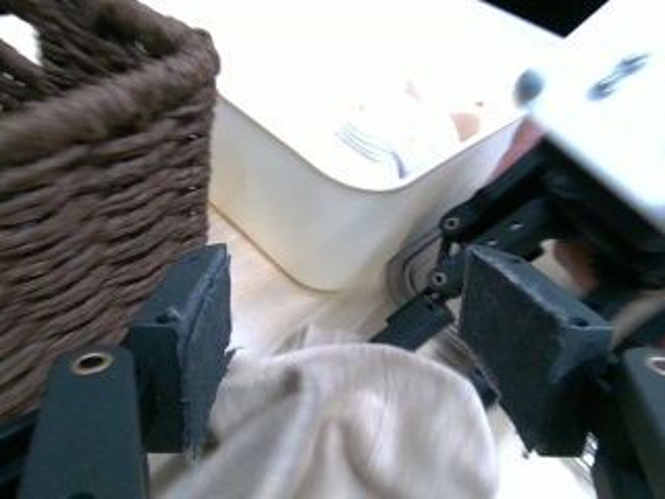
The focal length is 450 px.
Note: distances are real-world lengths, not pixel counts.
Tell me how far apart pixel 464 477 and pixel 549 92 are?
10.8 centimetres

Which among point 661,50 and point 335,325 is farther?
point 335,325

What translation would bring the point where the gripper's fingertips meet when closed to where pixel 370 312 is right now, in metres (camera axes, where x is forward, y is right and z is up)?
(0.113, 0.016, -0.024)

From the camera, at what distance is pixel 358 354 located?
0.158 m

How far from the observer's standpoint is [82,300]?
0.447ft

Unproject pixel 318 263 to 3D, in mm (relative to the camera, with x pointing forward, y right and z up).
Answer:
(214, -7, -6)

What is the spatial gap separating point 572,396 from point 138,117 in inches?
4.25

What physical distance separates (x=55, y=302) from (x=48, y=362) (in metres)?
0.027

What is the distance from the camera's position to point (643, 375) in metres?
0.064

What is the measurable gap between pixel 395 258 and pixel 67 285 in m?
0.169

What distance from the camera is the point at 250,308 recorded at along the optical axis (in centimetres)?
21.2

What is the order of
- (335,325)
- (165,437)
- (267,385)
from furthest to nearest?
(335,325) → (267,385) → (165,437)

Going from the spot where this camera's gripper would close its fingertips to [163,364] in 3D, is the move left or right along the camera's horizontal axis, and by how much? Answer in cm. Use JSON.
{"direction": "left", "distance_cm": 3.0}

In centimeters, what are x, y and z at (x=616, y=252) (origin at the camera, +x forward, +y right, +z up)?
(14.3, 8.7, -0.1)

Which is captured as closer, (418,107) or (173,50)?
(173,50)

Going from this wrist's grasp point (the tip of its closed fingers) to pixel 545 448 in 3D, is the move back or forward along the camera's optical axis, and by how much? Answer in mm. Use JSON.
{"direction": "back", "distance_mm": 37}

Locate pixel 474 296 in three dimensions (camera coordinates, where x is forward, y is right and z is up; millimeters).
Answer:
(99, 30, -10)

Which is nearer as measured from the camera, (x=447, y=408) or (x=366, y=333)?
(x=447, y=408)

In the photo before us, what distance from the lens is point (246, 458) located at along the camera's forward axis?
141mm

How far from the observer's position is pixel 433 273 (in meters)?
0.181

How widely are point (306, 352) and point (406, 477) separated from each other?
0.166ft

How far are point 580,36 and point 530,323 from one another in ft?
0.248

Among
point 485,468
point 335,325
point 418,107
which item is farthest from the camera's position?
point 418,107

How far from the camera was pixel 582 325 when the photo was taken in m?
0.073

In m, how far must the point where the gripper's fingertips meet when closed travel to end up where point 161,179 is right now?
0.063

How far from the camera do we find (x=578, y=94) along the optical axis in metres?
0.111

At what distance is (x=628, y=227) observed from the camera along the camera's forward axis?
0.137m
